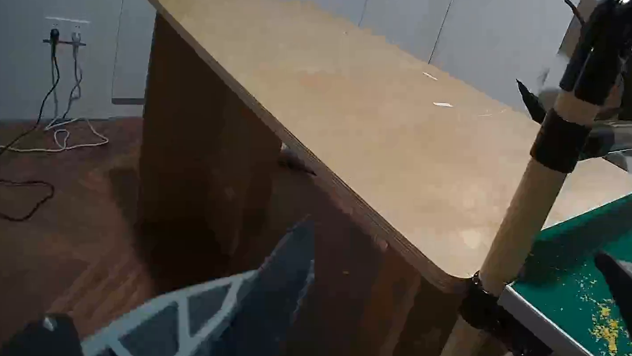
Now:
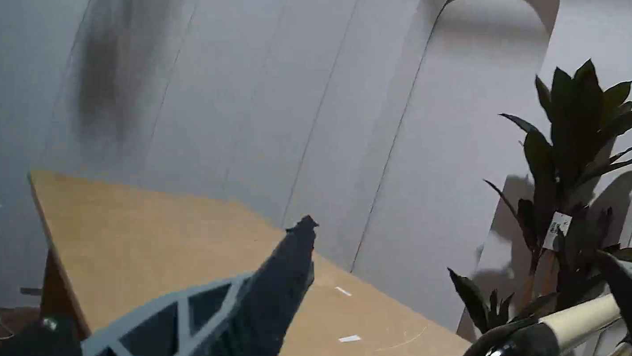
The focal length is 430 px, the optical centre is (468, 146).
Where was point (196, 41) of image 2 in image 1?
out of view
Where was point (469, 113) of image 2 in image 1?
out of view
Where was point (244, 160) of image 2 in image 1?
out of view
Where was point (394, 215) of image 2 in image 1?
[462, 36]
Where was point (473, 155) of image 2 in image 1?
out of view
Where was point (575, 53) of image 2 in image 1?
out of view
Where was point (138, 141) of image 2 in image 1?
out of view
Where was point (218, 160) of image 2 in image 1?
out of view
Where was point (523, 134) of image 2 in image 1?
out of view
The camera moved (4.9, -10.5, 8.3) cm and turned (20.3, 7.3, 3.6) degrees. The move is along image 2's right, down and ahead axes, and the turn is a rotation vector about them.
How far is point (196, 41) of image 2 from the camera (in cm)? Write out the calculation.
In image 1: out of view, so can't triangulate
Depth ≈ 175.5 cm
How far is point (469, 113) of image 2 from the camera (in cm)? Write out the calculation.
In image 1: out of view, so can't triangulate
Depth ≈ 214.3 cm
